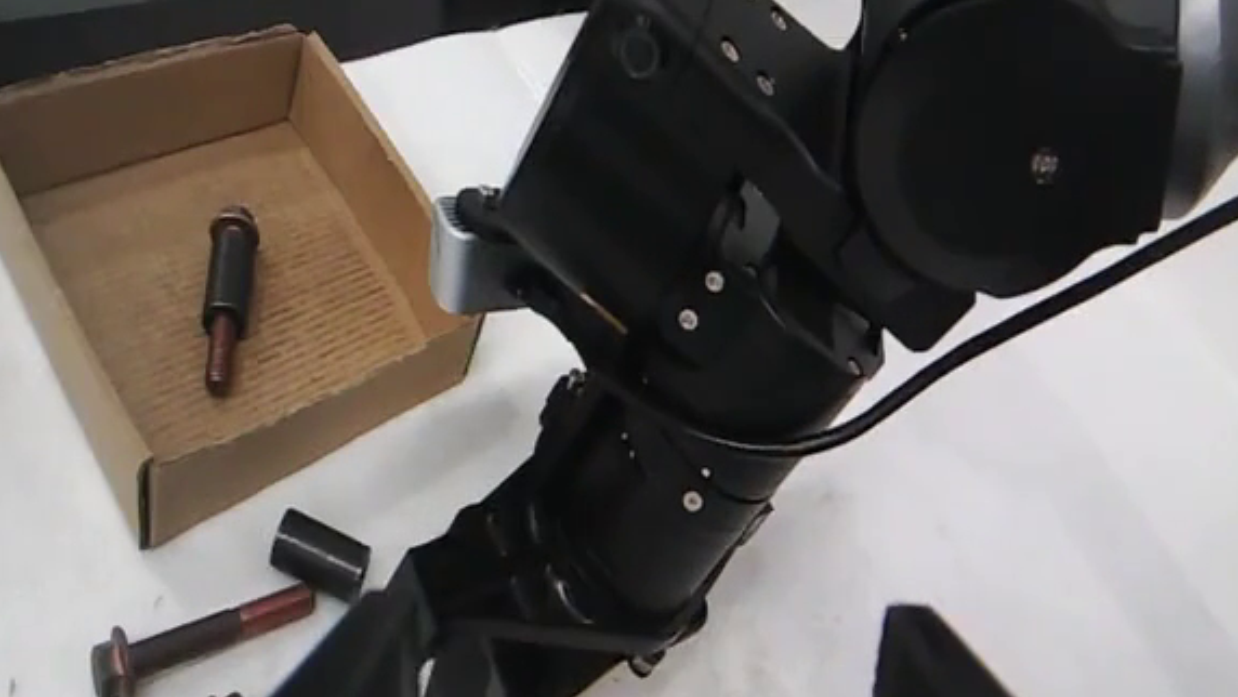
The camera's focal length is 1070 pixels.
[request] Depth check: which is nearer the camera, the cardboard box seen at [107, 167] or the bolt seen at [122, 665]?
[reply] Should be the bolt.
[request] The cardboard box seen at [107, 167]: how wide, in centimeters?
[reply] Maybe 14.4 cm.
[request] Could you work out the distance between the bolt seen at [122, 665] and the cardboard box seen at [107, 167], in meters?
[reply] Estimated: 0.215 m.
